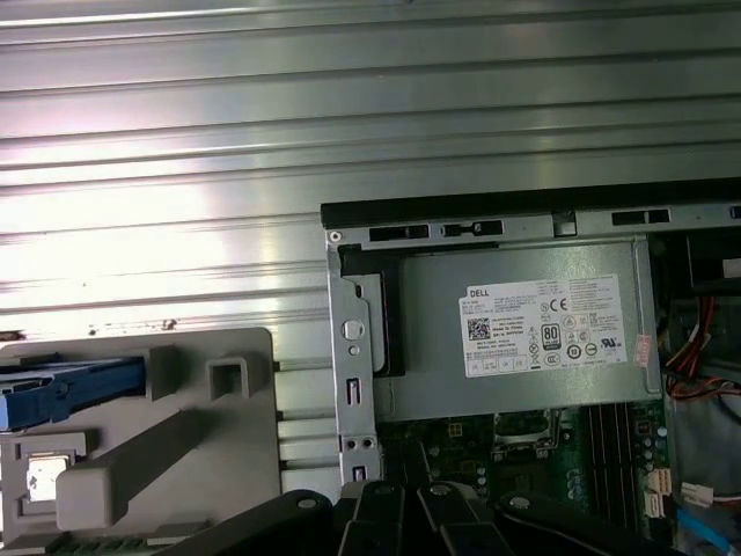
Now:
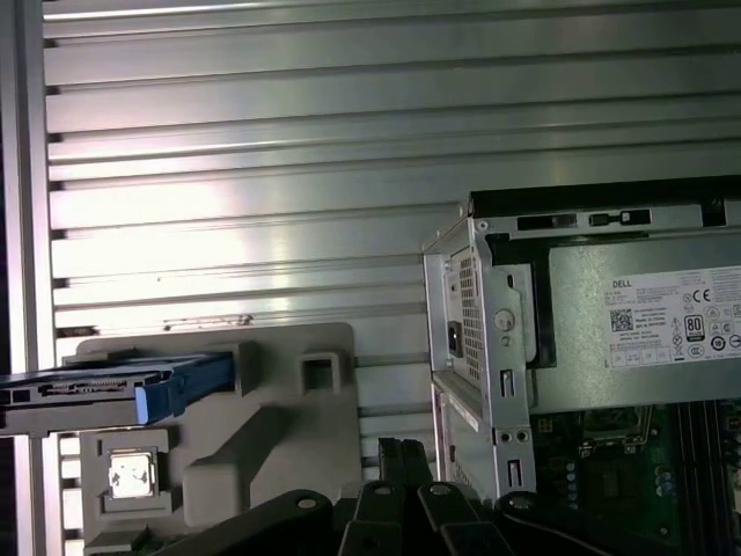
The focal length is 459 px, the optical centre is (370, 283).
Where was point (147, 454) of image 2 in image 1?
[65, 457]
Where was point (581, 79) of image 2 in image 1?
[502, 86]
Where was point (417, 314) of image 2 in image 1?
hidden
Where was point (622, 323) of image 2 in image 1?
[479, 332]
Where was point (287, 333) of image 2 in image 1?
[207, 337]
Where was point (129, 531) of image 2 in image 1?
[48, 533]
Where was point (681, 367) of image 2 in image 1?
[539, 375]
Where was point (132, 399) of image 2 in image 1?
[0, 405]
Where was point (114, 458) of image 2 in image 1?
[31, 461]
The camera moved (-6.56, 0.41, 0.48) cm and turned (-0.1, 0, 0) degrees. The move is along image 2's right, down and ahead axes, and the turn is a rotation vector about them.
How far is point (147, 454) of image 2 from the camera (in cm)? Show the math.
In image 1: (65, 457)
Lens distortion: small
Corrected for the turn = (65, 457) rotated by (0.1, 0, 0) degrees = (65, 456)
Shift in x = 65 - 147 = -82 px
Pixels from centre = 65 - 370 = -305 px
Depth = (focal length × move right - pixels from centre × move ahead) / shift = (459 × (-6.56) - (-305) × 0.48) / (-82) = (-3011.04 - (-146.4)) / (-82) = -2864.64 / (-82) = 34.9 cm
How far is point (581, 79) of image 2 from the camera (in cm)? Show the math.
In image 1: (502, 86)
Lens distortion: small
Corrected for the turn = (502, 86) rotated by (0.1, 0, 0) degrees = (502, 85)
Shift in x = 502 - 581 = -79 px
Pixels from centre = 502 - 370 = 132 px
Depth = (focal length × move right - pixels from centre × move ahead) / shift = (459 × (-6.56) - 132 × 0.48) / (-79) = (-3011.04 - 63.36) / (-79) = -3074.4 / (-79) = 38.9 cm
